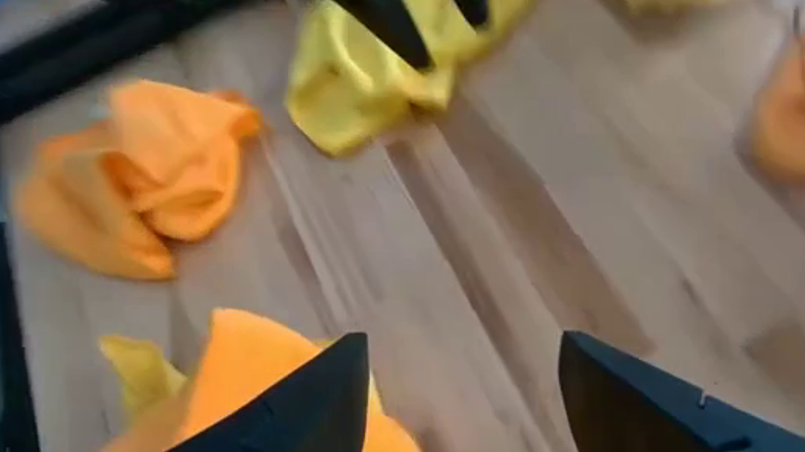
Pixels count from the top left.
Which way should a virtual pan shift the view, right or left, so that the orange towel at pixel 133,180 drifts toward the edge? right
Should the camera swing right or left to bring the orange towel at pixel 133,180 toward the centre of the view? left
